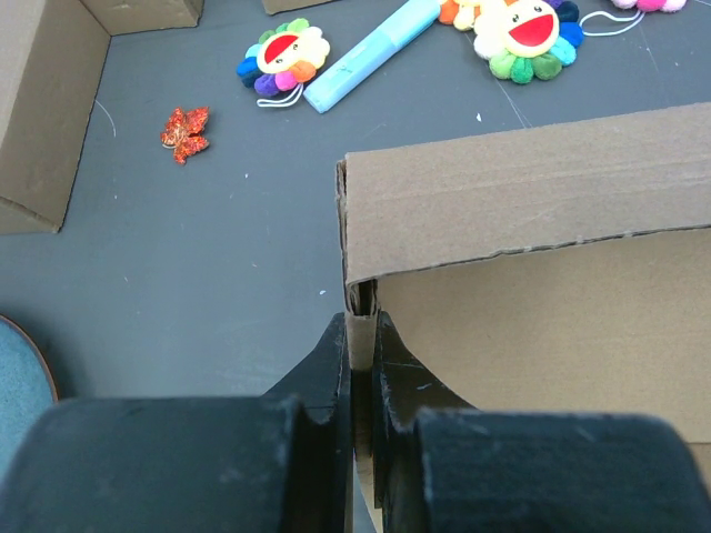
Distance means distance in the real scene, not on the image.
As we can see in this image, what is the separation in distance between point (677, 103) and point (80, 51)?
17.28 inches

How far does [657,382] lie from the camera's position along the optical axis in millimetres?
194

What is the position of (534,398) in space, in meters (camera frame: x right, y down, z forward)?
(0.080, 0.060, 0.199)

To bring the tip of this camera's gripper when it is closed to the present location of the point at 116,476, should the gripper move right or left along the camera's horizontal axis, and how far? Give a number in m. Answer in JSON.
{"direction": "left", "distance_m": 0.018}

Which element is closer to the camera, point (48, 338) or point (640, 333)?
point (640, 333)

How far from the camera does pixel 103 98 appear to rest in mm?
359

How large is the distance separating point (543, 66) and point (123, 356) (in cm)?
34.2

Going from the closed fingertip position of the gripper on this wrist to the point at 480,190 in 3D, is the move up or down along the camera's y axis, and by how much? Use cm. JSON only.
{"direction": "up", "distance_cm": 3.7}

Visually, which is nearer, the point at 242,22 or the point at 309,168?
the point at 309,168

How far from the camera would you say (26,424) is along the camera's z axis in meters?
0.272

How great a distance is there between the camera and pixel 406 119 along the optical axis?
1.002 ft

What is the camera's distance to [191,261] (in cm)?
30.1

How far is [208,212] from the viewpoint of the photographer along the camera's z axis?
310mm

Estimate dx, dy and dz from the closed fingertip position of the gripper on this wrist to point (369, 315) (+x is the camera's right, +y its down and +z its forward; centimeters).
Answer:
(0.1, -0.8, -5.1)

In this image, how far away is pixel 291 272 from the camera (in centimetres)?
28.6

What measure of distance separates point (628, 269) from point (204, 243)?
0.832 feet

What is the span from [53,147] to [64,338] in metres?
0.141

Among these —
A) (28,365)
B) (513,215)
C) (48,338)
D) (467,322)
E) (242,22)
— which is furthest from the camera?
(242,22)

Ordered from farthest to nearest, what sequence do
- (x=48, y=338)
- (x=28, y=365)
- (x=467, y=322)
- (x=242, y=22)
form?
(x=242, y=22)
(x=48, y=338)
(x=28, y=365)
(x=467, y=322)

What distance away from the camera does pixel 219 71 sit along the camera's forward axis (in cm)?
34.7

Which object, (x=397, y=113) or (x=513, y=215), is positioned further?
(x=397, y=113)

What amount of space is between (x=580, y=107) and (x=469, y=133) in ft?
0.246

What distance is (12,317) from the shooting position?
31.1 cm

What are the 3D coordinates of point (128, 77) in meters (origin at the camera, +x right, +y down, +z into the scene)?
(-0.196, -0.160, 0.362)

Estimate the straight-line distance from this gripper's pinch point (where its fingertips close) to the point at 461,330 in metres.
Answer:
0.049

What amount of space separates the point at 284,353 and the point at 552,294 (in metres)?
0.165

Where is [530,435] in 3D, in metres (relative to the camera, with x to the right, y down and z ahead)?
(0.013, 0.012, 0.032)
